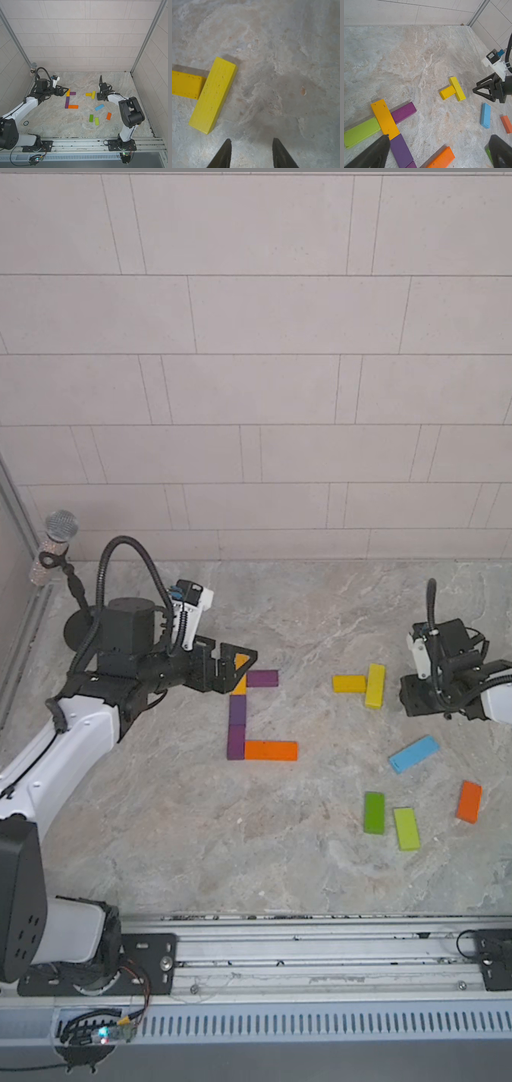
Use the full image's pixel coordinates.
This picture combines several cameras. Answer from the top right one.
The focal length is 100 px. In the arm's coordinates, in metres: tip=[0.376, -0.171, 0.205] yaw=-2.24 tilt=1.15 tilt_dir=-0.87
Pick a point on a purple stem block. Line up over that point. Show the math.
Purple stem block: pixel (400, 149)
Spot straight below the gripper: (406, 152)
Gap right in the picture ≈ -0.012 m
Gap up in the picture ≈ 0.005 m
Picture right, in the arm's axes = (cos(yaw), sin(yaw)) = (cos(-2.24), sin(-2.24)) = (-0.620, -0.784)
Picture up, in the arm's axes = (-sin(yaw), cos(yaw)) = (0.784, -0.620)
Move = gap right · picture right + gap up · picture up = -0.012 · (-0.620, -0.784) + 0.005 · (0.784, -0.620) = (0.011, 0.006) m
New position = tip + move = (0.376, -0.171) + (0.011, 0.006) = (0.387, -0.165) m
Length of the move = √(0.011² + 0.006²) = 0.013 m
Lined up already (within 0.02 m)? 0.013 < 0.02, so yes
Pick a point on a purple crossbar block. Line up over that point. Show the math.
Purple crossbar block: pixel (403, 112)
Spot straight below the gripper: (406, 152)
Gap right in the picture ≈ -0.020 m
Gap up in the picture ≈ 0.077 m
Picture right, in the arm's axes = (cos(yaw), sin(yaw)) = (cos(-2.24), sin(-2.24)) = (-0.620, -0.784)
Picture up, in the arm's axes = (-sin(yaw), cos(yaw)) = (0.784, -0.620)
Move = gap right · picture right + gap up · picture up = -0.020 · (-0.620, -0.784) + 0.077 · (0.784, -0.620) = (0.073, -0.032) m
New position = tip + move = (0.376, -0.171) + (0.073, -0.032) = (0.449, -0.203) m
Length of the move = √(0.073² + (-0.032)²) = 0.080 m
Lined up already (within 0.02 m)? 0.080 ≥ 0.02, so no
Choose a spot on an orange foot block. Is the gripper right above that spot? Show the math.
Orange foot block: pixel (440, 158)
Spot straight below the gripper: (406, 152)
Gap right in the picture ≈ 0.082 m
Gap up in the picture ≈ -0.009 m
Picture right, in the arm's axes = (cos(yaw), sin(yaw)) = (cos(-2.24), sin(-2.24)) = (-0.620, -0.784)
Picture up, in the arm's axes = (-sin(yaw), cos(yaw)) = (0.784, -0.620)
Move = gap right · picture right + gap up · picture up = 0.082 · (-0.620, -0.784) + (-0.009) · (0.784, -0.620) = (-0.058, -0.059) m
New position = tip + move = (0.376, -0.171) + (-0.058, -0.059) = (0.318, -0.230) m
Length of the move = √((-0.058)² + (-0.059)²) = 0.083 m
Lined up (within 0.02 m)? 0.083 ≥ 0.02, so no
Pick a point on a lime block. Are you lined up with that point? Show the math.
Lime block: pixel (360, 132)
Spot straight below the gripper: (406, 152)
Gap right in the picture ≈ -0.093 m
Gap up in the picture ≈ 0.029 m
Picture right, in the arm's axes = (cos(yaw), sin(yaw)) = (cos(-2.24), sin(-2.24)) = (-0.620, -0.784)
Picture up, in the arm's axes = (-sin(yaw), cos(yaw)) = (0.784, -0.620)
Move = gap right · picture right + gap up · picture up = -0.093 · (-0.620, -0.784) + 0.029 · (0.784, -0.620) = (0.080, 0.055) m
New position = tip + move = (0.376, -0.171) + (0.080, 0.055) = (0.456, -0.116) m
Length of the move = √(0.080² + 0.055²) = 0.097 m
Lined up (within 0.02 m)? 0.097 ≥ 0.02, so no
